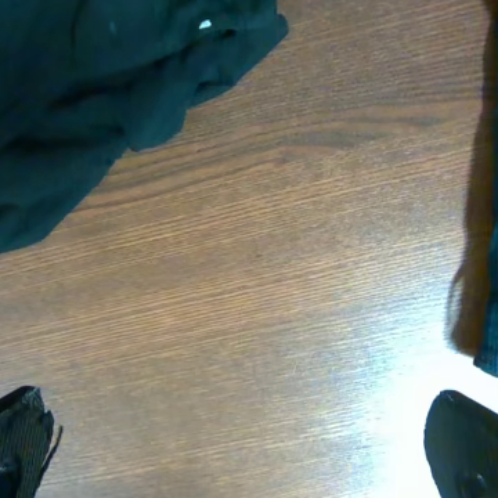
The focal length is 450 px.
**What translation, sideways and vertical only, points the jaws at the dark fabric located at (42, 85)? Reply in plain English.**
Shift 0.120 m to the left and 0.048 m up.

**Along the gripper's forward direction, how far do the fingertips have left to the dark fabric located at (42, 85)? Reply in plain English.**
Approximately 0.217 m.

